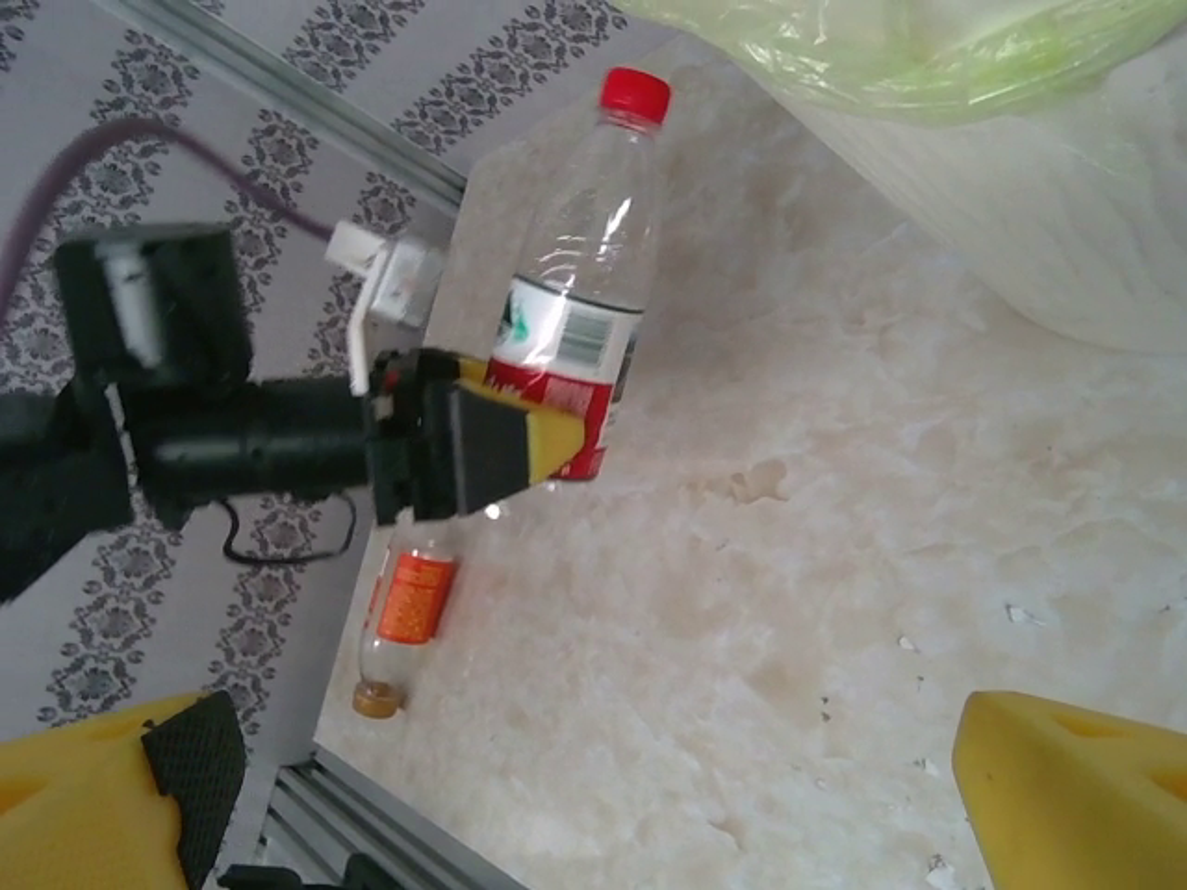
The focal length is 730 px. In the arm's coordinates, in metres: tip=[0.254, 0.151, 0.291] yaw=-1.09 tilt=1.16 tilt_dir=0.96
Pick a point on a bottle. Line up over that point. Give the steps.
Bottle: at (579, 295)
Going straight down, the gripper lands at: (1160, 800)
Error right in the image ~ -0.120 m
Error up in the image ~ 0.208 m
Image right, in the arm's axes = (cos(yaw), sin(yaw)) = (cos(-1.09), sin(-1.09)) = (0.462, -0.887)
Image up, in the arm's axes = (-sin(yaw), cos(yaw)) = (0.887, 0.462)
Move = error right * image right + error up * image up = -0.120 * (0.462, -0.887) + 0.208 * (0.887, 0.462) = (0.129, 0.203) m
New position = tip + move = (0.254, 0.151) + (0.129, 0.203) = (0.383, 0.354) m
Length of the move = sqrt(0.129**2 + 0.203**2) = 0.241 m
Already lined up (within 0.02 m)? 0.241 >= 0.02, so no
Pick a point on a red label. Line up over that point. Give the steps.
Red label: at (575, 397)
Going straight down, the gripper lands at: (1160, 800)
Error right in the image ~ -0.147 m
Error up in the image ~ 0.176 m
Image right, in the arm's axes = (cos(yaw), sin(yaw)) = (cos(-1.09), sin(-1.09)) = (0.462, -0.887)
Image up, in the arm's axes = (-sin(yaw), cos(yaw)) = (0.887, 0.462)
Move = error right * image right + error up * image up = -0.147 * (0.462, -0.887) + 0.176 * (0.887, 0.462) = (0.088, 0.212) m
New position = tip + move = (0.254, 0.151) + (0.088, 0.212) = (0.342, 0.363) m
Length of the move = sqrt(0.088**2 + 0.212**2) = 0.230 m
Already lined up (within 0.02 m)? 0.230 >= 0.02, so no
